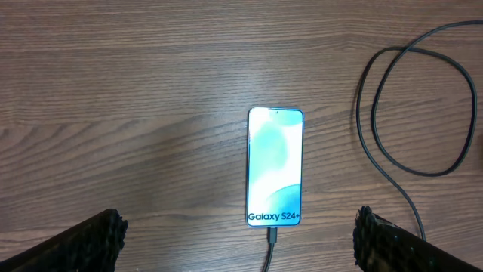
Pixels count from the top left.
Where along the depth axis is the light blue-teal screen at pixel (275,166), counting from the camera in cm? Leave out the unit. 32.9
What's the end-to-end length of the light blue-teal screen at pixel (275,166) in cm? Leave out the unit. 15.6
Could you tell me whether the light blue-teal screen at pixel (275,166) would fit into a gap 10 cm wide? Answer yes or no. Yes
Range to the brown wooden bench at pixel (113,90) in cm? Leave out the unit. 30.6
